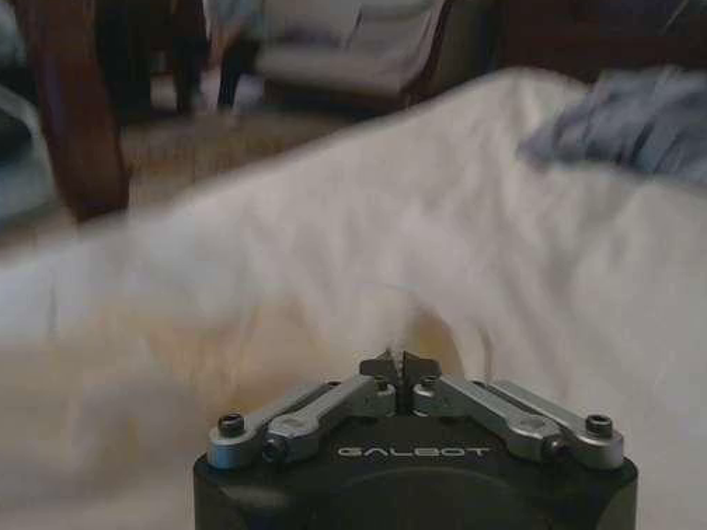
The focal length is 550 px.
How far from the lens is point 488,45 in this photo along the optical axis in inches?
125.30

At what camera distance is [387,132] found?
100.5cm

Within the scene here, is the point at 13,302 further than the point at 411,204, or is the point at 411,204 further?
the point at 411,204

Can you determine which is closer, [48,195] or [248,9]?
[48,195]

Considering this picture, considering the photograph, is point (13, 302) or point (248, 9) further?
point (248, 9)

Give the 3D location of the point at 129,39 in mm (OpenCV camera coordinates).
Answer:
(-1331, -1343, 3228)

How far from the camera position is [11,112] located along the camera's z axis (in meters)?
2.005

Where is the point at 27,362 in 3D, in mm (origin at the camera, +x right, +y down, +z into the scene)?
(-207, 62, 355)

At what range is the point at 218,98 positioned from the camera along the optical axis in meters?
3.578

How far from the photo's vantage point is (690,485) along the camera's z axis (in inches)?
13.20

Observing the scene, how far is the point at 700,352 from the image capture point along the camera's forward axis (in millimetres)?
439

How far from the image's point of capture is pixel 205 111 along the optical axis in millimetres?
3800

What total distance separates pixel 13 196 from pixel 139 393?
6.868ft

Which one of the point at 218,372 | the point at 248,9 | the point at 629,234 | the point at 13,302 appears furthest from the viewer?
the point at 248,9

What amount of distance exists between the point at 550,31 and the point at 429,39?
1.985ft

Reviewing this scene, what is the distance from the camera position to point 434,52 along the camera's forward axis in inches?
110.76

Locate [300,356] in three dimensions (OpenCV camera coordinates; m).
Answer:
(-0.035, 0.061, 0.369)

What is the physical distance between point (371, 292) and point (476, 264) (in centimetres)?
11.0

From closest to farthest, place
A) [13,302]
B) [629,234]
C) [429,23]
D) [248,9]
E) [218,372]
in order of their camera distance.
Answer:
[218,372], [13,302], [629,234], [429,23], [248,9]

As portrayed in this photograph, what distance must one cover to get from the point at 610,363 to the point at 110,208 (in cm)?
69.9

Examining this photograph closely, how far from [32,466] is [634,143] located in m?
0.827

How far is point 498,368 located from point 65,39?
0.673m

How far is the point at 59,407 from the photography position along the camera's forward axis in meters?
0.334
